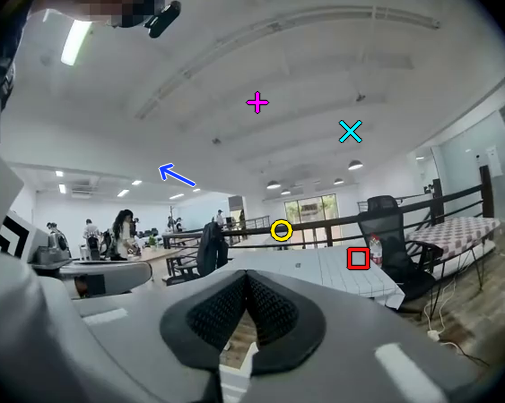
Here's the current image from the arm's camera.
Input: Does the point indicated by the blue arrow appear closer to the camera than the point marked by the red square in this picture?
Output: no
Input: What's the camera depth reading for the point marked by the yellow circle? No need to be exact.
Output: 5 ft
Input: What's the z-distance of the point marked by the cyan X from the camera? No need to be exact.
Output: 12 ft
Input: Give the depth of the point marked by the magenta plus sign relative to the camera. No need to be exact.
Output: 9 ft
